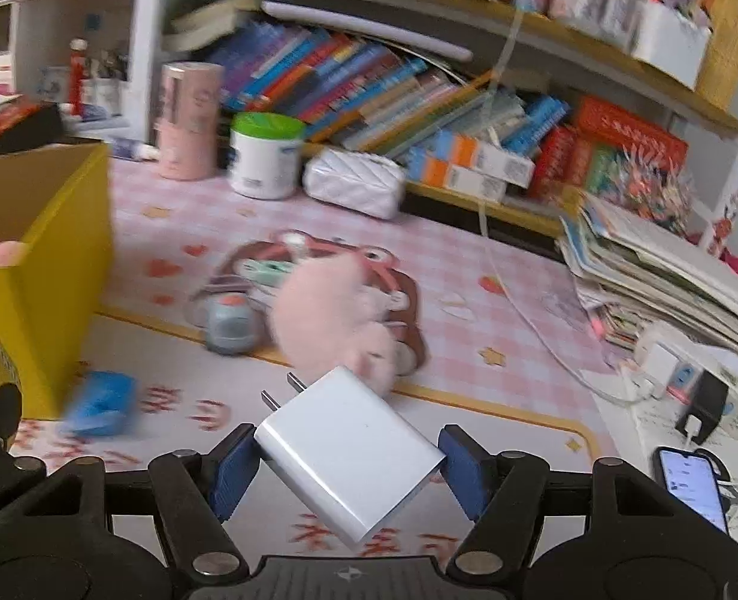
What is the Euclidean distance between the surface at [244, 335] and the surface at [574, 439] in cm? Roughly is fine. Tell me briefly.
It comes to 28 centimeters.

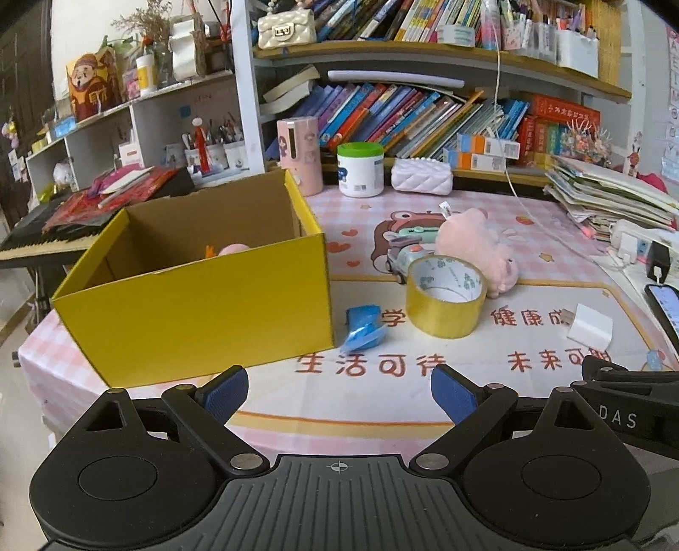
What is the Euclidean distance between the surface at [374, 245] and the surface at [227, 39] in cm? Roughly is fine. Tell me briefly.
It comes to 71 centimeters.

